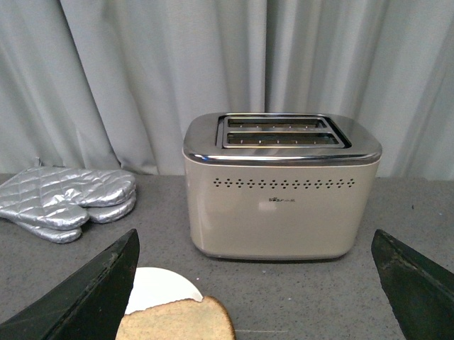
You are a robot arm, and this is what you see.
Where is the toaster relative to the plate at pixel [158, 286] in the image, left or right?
right

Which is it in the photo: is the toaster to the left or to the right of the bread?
right

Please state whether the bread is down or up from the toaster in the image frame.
down

